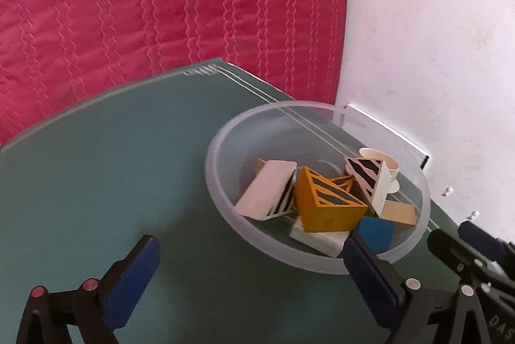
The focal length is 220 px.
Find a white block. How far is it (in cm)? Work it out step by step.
Location: (264, 192)
Edge pixels: (247, 187), (293, 193)
Size in pixels = √((293 − 247)² + (193 − 187)²) = 46 px
Physical size ≈ 3.8 cm
Distance = focal length × physical size / size in pixels = 220 × 3.8 / 46 = 18.2 cm
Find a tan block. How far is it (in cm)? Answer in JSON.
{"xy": [400, 212], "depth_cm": 17.4}
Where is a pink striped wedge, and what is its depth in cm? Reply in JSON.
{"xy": [366, 175], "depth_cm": 18.0}
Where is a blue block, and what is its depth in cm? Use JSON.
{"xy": [377, 234], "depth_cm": 14.8}
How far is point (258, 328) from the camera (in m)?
0.130
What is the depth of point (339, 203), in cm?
15.8
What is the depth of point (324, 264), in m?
0.133
